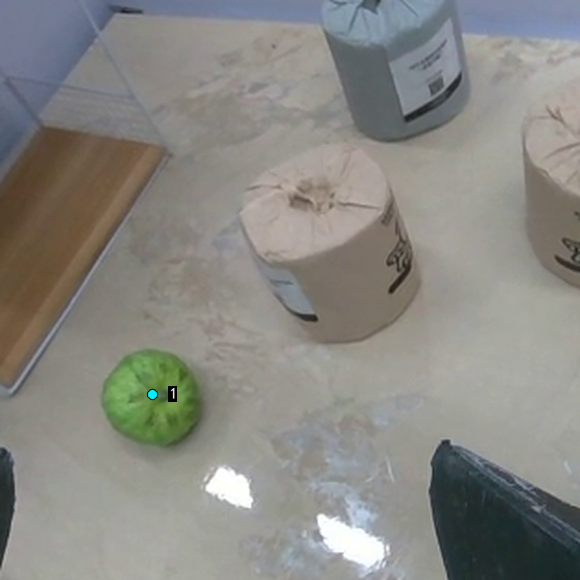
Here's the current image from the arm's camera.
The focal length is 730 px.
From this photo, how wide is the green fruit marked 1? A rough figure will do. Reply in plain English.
The green fruit marked 1 is approximately 73 millimetres in width.

